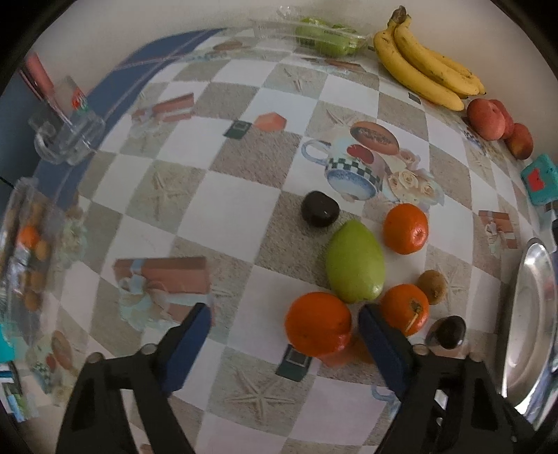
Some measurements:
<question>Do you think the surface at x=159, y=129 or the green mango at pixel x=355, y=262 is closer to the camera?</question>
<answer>green mango at pixel x=355, y=262</answer>
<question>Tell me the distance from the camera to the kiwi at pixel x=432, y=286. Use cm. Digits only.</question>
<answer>12.8</answer>
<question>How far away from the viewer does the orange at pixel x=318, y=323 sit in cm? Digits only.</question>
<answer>11.1</answer>
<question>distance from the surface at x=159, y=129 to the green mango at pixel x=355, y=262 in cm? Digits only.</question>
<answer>23.7</answer>
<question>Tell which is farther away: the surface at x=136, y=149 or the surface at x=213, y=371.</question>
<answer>surface at x=136, y=149</answer>
